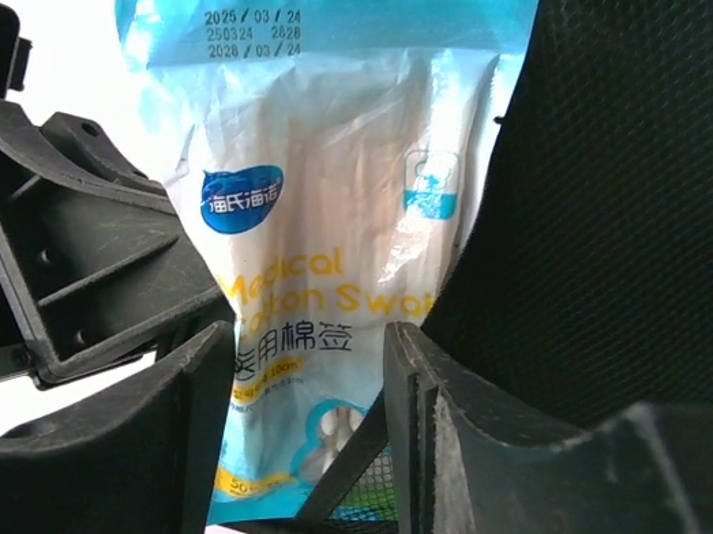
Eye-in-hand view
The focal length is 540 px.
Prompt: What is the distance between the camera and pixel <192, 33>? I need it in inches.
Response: 5 inches

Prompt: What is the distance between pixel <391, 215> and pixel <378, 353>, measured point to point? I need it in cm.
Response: 4 centimetres

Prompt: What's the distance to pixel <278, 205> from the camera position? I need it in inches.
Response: 5 inches

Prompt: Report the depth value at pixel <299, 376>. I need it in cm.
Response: 16 centimetres

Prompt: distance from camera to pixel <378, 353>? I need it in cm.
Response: 16 centimetres

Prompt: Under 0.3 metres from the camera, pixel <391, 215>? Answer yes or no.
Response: Yes

